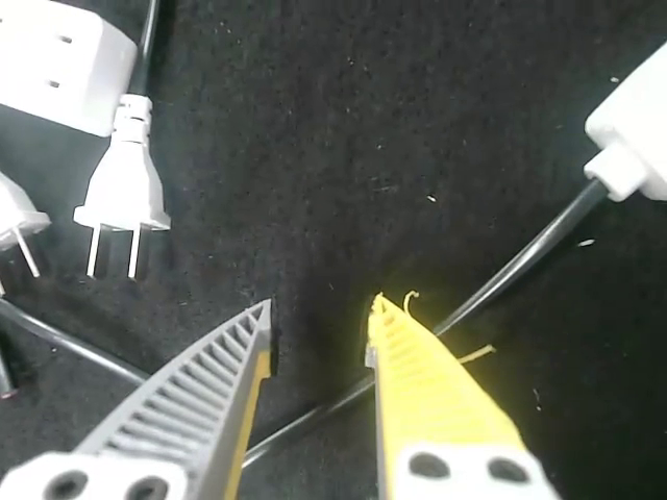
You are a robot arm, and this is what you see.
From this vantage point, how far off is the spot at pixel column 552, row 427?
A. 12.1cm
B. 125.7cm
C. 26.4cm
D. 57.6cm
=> A
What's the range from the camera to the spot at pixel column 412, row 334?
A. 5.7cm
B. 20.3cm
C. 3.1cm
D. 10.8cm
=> D
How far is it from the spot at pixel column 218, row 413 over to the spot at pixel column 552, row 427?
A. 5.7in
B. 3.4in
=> B
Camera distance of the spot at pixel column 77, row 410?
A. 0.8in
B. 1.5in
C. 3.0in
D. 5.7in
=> D
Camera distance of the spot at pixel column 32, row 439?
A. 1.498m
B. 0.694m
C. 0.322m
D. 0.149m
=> D
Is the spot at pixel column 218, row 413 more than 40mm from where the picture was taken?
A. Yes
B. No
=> A
